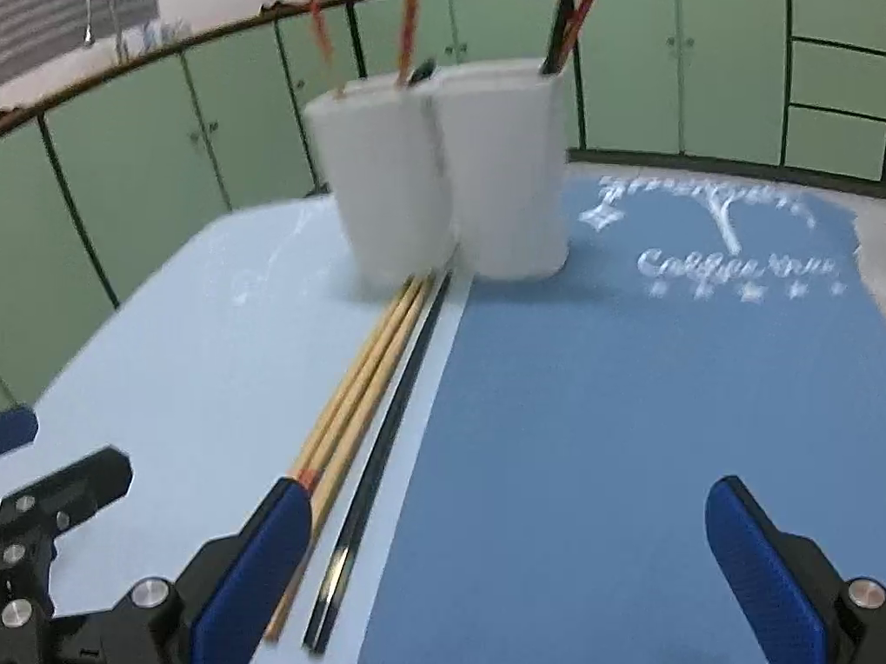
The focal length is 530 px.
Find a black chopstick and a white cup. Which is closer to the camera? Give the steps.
Black chopstick: at (345, 548), depth ≈ 18.4 cm
White cup: at (500, 116), depth ≈ 26.2 cm
Depths: 18.4 < 26.2
Closer: black chopstick
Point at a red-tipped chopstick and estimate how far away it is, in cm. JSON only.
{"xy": [409, 43], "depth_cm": 24.3}
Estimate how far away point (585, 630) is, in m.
0.155
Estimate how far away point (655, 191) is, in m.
0.411
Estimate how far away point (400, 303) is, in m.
0.315
